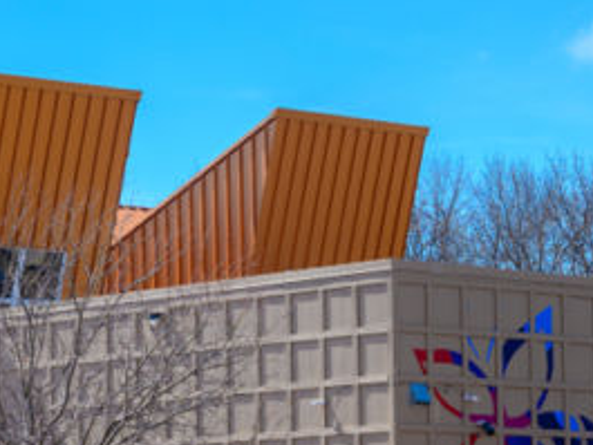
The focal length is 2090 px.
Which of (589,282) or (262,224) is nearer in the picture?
(589,282)

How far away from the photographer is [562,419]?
86.8 ft

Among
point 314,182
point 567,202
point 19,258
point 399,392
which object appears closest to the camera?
point 399,392

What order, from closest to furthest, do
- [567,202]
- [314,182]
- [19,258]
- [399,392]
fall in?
[399,392], [19,258], [314,182], [567,202]

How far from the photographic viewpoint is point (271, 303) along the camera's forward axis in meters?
26.4

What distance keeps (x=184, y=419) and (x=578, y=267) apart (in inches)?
1602

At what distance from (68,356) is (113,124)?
9.49 metres

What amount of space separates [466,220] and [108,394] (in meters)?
42.4

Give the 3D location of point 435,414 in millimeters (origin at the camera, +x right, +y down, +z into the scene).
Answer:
(1669, 2322, 25327)

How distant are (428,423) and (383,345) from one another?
1.09 metres

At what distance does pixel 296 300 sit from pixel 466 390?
2.39 metres

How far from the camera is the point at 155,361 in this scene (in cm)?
2566

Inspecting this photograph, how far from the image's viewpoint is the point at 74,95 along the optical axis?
35783 millimetres

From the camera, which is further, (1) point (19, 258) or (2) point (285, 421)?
(1) point (19, 258)

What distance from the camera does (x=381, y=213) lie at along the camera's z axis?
39.4m

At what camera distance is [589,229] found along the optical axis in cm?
6594

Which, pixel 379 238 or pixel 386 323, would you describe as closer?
pixel 386 323

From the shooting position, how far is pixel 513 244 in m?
66.2

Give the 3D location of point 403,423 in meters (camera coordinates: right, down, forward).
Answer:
(1.28, 2.41, 25.07)

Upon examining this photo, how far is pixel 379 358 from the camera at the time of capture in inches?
996

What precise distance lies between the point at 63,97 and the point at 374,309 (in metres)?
11.6

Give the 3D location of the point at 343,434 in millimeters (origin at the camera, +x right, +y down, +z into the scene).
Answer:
(575, 2596, 25551)

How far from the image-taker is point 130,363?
2612cm
